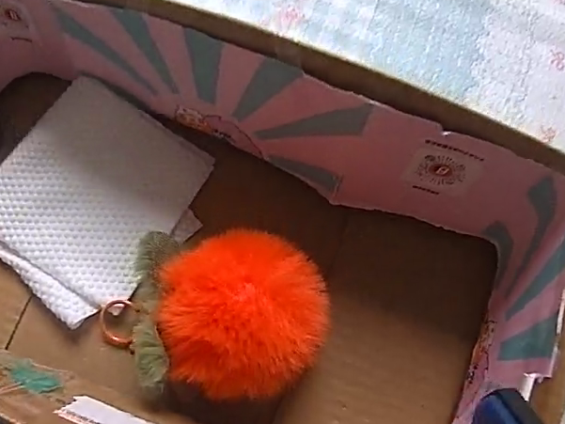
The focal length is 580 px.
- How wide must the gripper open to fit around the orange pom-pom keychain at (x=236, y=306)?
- 78 mm
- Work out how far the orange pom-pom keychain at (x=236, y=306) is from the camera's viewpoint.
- 225 mm
